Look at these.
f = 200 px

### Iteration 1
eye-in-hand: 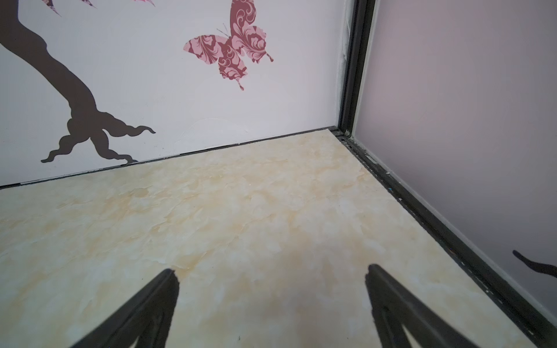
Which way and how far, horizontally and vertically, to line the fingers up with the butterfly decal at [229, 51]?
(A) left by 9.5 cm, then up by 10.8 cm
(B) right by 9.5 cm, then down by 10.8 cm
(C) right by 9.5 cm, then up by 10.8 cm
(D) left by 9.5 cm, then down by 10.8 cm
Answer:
A

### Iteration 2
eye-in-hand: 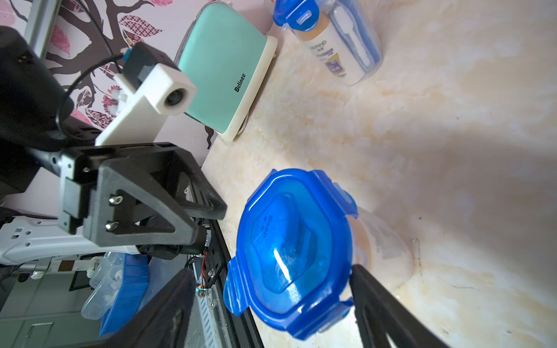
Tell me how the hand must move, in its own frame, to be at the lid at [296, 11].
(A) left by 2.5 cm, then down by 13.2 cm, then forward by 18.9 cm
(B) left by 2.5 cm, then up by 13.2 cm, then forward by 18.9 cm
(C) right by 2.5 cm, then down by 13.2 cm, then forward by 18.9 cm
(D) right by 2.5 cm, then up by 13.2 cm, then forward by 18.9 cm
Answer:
D
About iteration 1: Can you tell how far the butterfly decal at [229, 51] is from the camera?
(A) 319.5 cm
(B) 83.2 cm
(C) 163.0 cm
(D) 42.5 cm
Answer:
D
